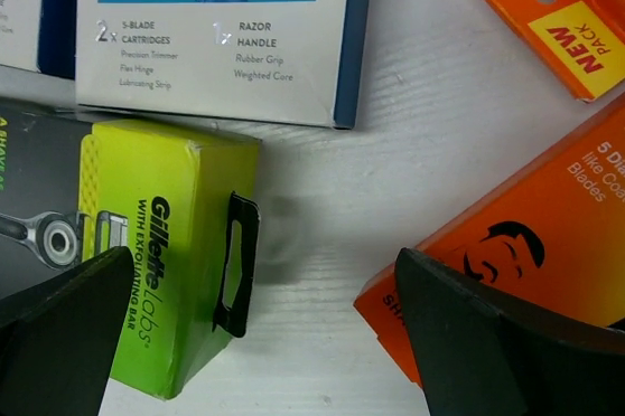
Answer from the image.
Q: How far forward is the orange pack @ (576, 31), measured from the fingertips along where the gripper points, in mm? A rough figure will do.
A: 38 mm more.
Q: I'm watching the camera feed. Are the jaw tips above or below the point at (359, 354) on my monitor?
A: The jaw tips appear above the point at (359, 354) in the image.
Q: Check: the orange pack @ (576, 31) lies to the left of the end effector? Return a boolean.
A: False
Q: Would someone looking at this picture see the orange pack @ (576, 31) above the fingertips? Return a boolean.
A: True.
